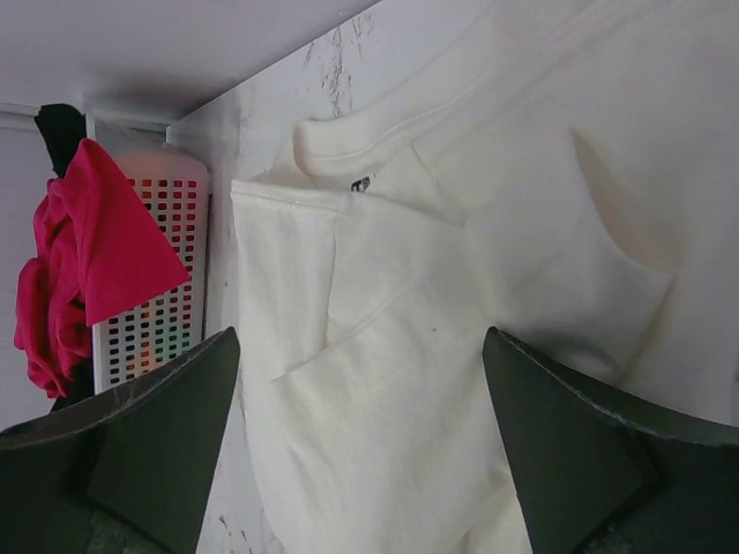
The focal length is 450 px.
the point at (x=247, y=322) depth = 25.2 cm
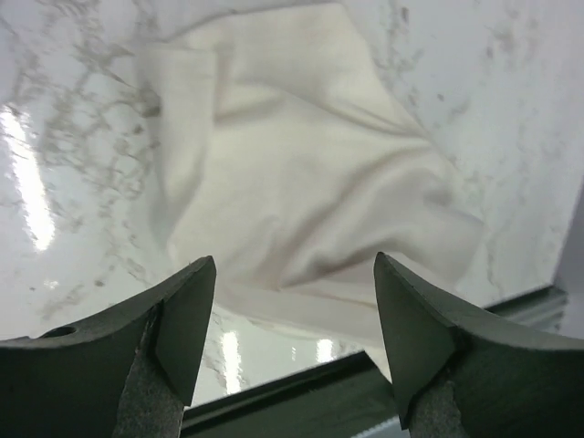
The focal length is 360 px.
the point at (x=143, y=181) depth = 27.7 cm
